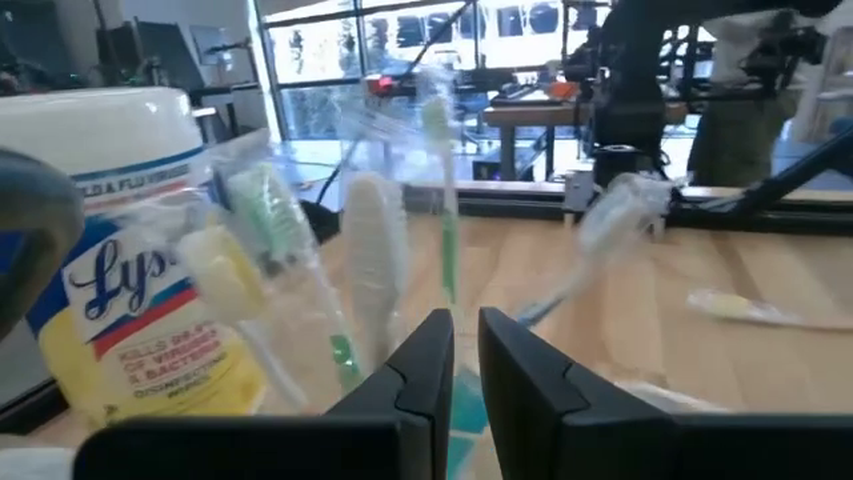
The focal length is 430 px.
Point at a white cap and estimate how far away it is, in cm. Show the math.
Position in the image: (99, 128)
Edge pixels: (96, 89), (103, 168)
Apparent size = sqrt((103 - 96)^2 + (168 - 89)^2) = 79 px
Physical size ≈ 3.6 cm
Distance from the camera = focal length * physical size / apparent size = 430 * 3.6 / 79 = 19.6 cm
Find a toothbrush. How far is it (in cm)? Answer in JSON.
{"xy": [264, 202], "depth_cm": 13.3}
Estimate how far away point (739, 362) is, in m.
0.31
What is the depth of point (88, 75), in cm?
359.9
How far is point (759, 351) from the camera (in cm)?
31.3
